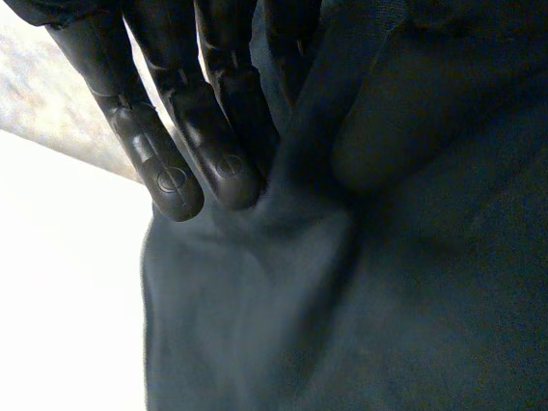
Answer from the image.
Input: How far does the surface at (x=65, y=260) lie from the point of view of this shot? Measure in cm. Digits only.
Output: 42.3
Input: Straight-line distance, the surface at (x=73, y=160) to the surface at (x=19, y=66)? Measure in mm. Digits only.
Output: 122
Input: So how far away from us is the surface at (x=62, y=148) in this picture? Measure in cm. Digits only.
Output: 49.4
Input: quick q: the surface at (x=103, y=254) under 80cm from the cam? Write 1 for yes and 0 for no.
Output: 1
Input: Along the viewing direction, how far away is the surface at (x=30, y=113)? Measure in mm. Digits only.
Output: 472
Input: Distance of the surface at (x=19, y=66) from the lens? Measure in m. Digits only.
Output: 0.452
